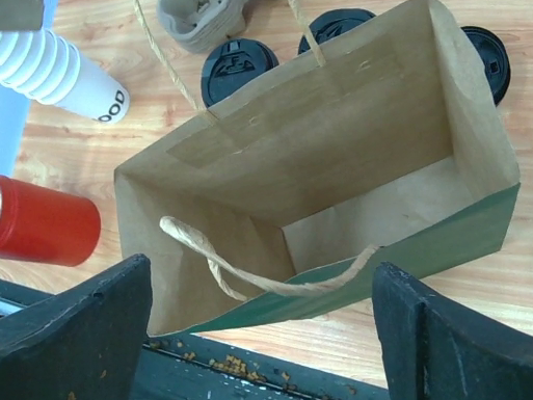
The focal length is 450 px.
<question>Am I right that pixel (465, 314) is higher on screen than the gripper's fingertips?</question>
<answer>No.</answer>
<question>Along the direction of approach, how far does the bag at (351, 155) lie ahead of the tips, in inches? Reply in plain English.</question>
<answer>Ignoring sideways offset, the bag at (351, 155) is ahead of the fingertips along the gripper's axis by 7.7 inches.</answer>
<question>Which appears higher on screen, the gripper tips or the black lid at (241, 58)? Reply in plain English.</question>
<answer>The black lid at (241, 58) is higher in the frame.</answer>
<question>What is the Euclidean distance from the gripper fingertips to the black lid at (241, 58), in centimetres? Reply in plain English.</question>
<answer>The gap between the jaw tips and the black lid at (241, 58) is about 35.3 centimetres.</answer>
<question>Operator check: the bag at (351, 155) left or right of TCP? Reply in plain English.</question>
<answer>To line up with the bag at (351, 155), the gripper must shift right.</answer>
